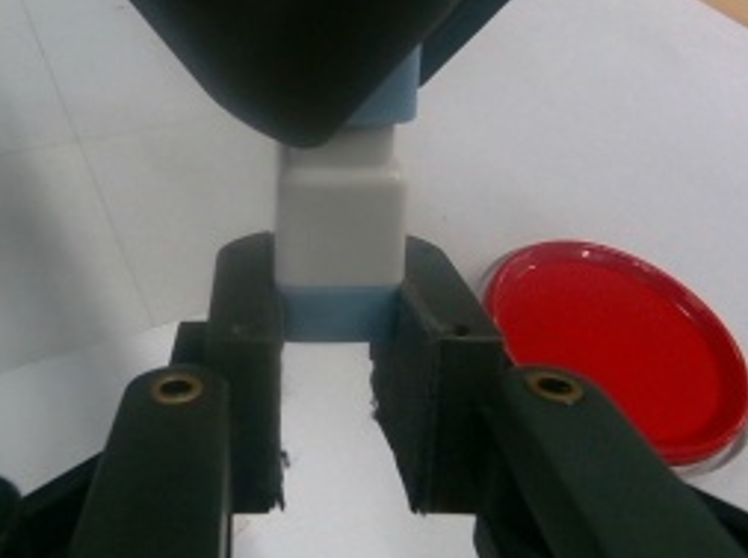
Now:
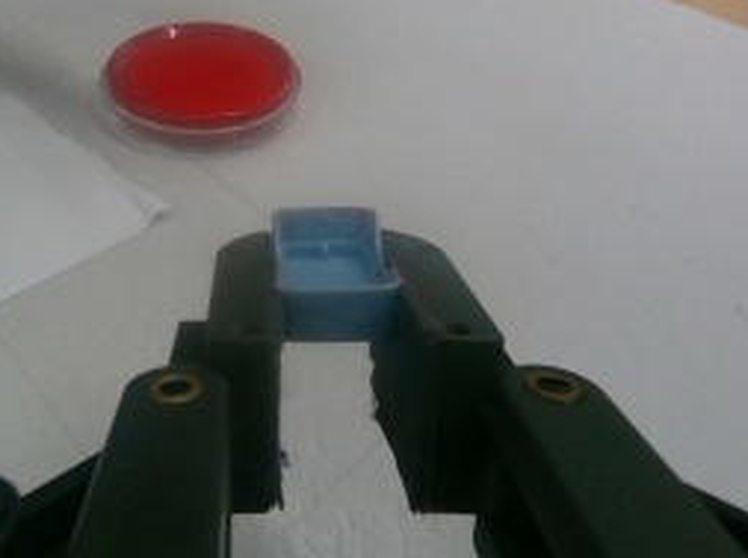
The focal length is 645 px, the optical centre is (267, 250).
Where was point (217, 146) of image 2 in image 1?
hidden
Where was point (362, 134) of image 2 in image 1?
out of view
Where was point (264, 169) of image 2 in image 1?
hidden
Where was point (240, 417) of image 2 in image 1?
on the gripper
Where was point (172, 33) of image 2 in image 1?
[566, 255]
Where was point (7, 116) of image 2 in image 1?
hidden
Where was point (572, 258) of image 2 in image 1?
out of view
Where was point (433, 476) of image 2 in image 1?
on the gripper
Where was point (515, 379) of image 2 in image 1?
on the gripper
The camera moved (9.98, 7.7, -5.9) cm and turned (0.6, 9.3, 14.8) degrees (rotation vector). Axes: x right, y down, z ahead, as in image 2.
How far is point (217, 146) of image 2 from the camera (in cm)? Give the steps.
Same point in image 1: hidden, so can't triangulate
Depth ≈ 24.5 cm
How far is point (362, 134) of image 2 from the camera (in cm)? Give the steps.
Same point in image 1: out of view, so can't triangulate
Depth ≈ 25.6 cm
